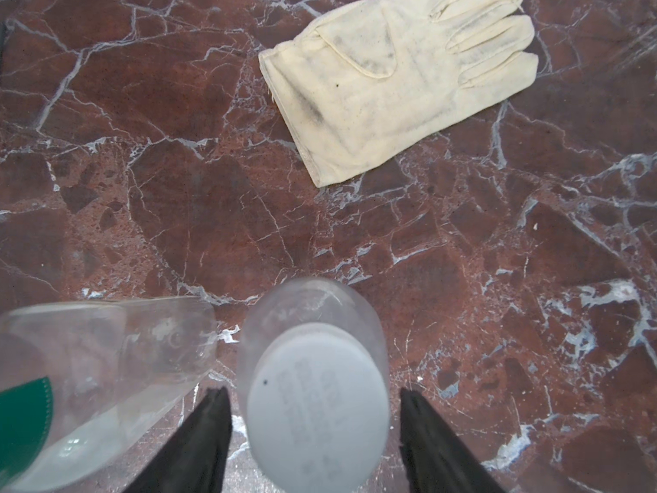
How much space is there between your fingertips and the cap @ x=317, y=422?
1.7cm
